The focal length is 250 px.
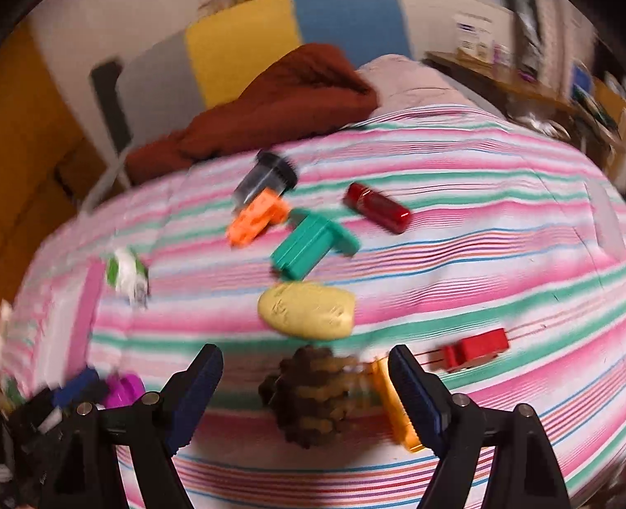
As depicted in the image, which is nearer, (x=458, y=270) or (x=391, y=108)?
(x=458, y=270)

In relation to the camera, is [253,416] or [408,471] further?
[253,416]

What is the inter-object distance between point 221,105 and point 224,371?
1.964 ft

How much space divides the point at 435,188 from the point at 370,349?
0.190 m

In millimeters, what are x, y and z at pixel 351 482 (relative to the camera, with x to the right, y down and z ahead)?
(26, 143, 110)

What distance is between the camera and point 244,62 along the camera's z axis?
64.7 cm

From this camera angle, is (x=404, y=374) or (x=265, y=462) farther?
(x=265, y=462)

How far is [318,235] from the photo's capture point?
201 mm

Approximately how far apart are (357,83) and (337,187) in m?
0.199

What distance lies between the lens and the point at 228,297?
0.215 meters

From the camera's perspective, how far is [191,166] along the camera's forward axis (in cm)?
40.8

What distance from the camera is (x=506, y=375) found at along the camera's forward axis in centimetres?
12.8

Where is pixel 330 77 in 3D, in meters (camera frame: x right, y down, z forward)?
(0.032, -0.312, 0.365)

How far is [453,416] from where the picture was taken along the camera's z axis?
0.060m

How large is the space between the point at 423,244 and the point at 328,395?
0.157 metres

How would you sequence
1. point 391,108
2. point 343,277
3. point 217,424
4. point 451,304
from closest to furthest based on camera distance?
point 217,424 < point 451,304 < point 343,277 < point 391,108

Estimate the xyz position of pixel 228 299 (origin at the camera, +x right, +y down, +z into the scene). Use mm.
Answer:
(-76, 39, 215)

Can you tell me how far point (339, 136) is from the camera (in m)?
0.347

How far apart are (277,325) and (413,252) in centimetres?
13.0

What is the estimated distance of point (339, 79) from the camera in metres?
0.352

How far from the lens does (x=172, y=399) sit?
0.209 ft

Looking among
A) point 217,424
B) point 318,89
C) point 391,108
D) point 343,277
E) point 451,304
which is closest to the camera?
point 217,424

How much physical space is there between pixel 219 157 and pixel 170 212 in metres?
0.127
